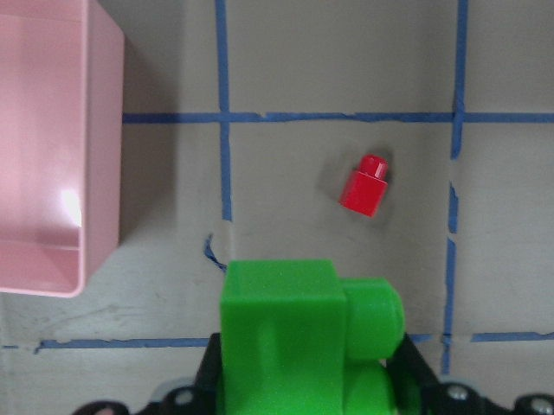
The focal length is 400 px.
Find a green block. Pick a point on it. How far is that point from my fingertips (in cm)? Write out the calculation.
Where the fingertips would meet: pixel (309, 355), depth ~ 16.0 cm
Green block: pixel (295, 333), depth ~ 12.3 cm
Forward = object depth - fingertip depth = 12.3 - 16.0 = -3.7 cm
Right of the fingertips ~ -0.7 cm
Down from the fingertips ~ -2.0 cm
Distance = sqrt(forward**2 + right**2 + down**2) = sqrt((-3.7)**2 + (-0.7)**2 + (-2.0)**2) = 4.3 cm
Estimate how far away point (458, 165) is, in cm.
41.4
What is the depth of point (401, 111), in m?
0.403
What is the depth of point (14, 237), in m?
0.407
